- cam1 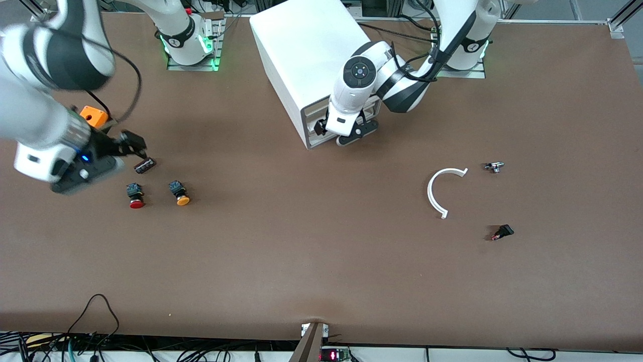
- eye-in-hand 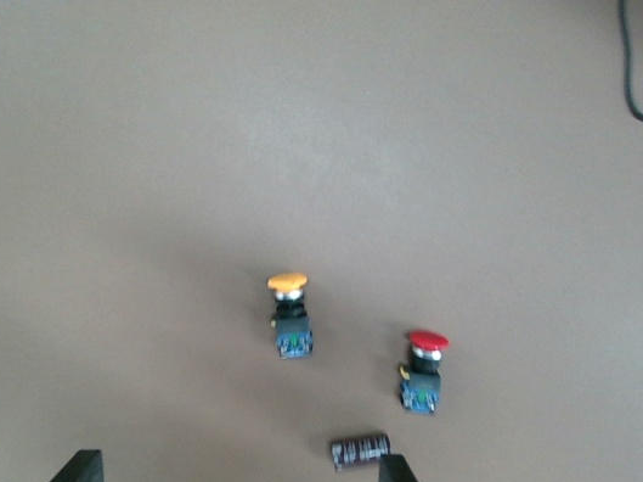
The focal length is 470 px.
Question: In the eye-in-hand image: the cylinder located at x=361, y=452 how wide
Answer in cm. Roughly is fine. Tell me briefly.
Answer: Something like 3cm.

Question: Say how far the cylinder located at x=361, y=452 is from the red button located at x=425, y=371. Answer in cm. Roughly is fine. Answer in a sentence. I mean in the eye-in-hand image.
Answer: The distance is about 11cm.

